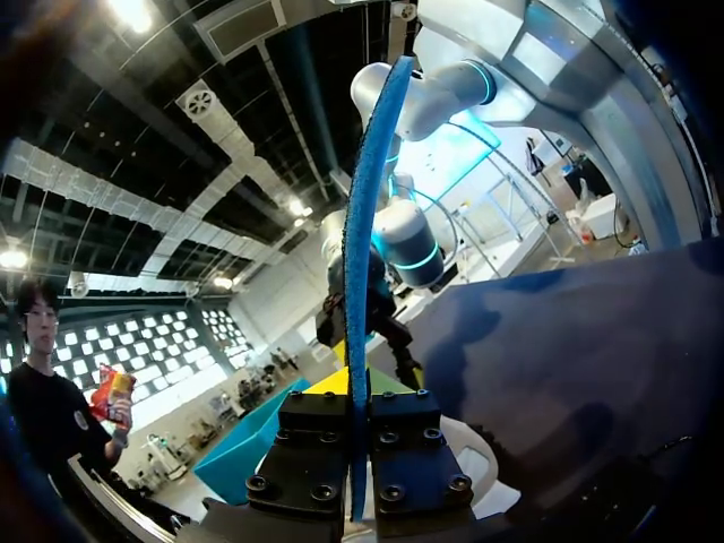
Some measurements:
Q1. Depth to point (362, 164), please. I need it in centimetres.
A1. Estimated at 6.4 centimetres.

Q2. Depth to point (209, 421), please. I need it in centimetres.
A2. Estimated at 512.8 centimetres.

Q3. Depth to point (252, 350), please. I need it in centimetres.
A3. Estimated at 791.8 centimetres.

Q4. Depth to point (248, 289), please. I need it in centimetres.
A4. Estimated at 807.4 centimetres.

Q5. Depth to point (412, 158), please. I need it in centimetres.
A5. Estimated at 184.0 centimetres.

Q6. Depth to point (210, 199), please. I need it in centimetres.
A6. Estimated at 492.4 centimetres.

